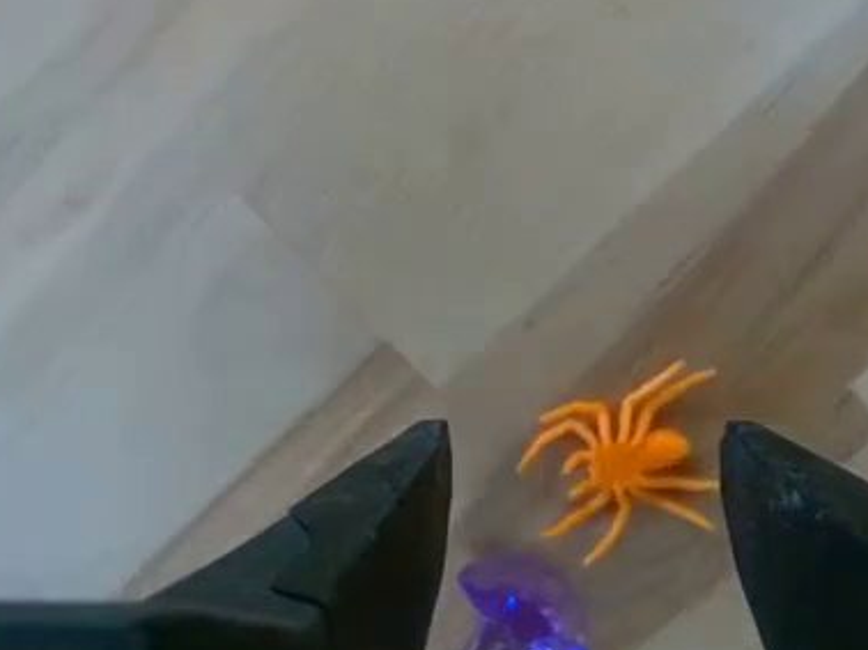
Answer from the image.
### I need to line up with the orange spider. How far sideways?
5 mm right.

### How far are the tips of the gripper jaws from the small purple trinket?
32 mm.

